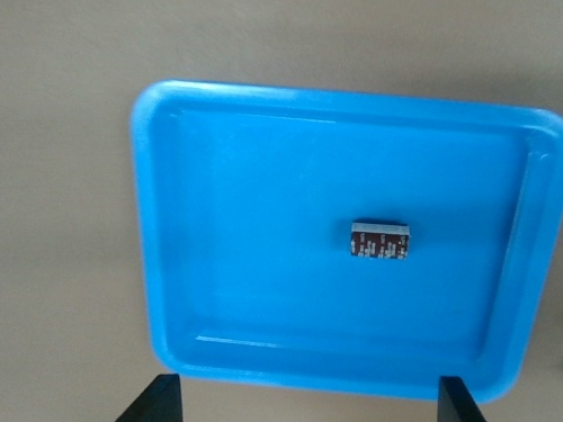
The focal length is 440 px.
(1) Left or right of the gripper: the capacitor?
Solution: right
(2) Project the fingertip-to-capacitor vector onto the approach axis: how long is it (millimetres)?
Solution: 188 mm
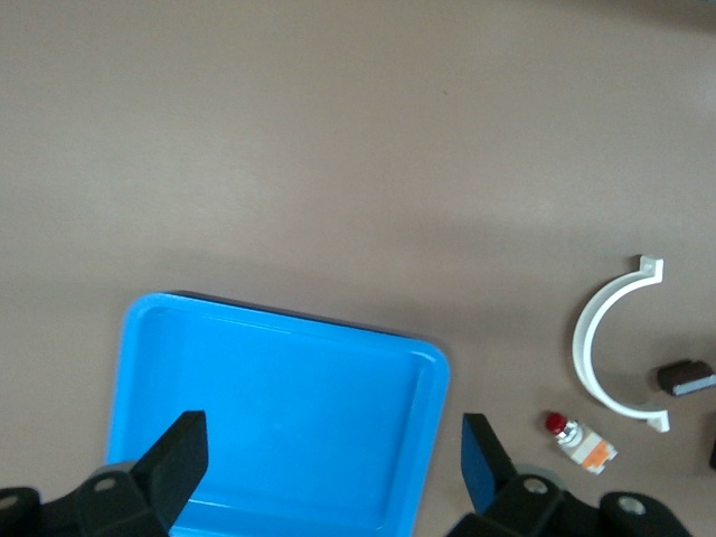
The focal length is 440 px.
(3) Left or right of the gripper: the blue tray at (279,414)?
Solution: left
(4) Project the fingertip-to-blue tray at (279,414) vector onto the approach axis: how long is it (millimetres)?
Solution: 300 mm
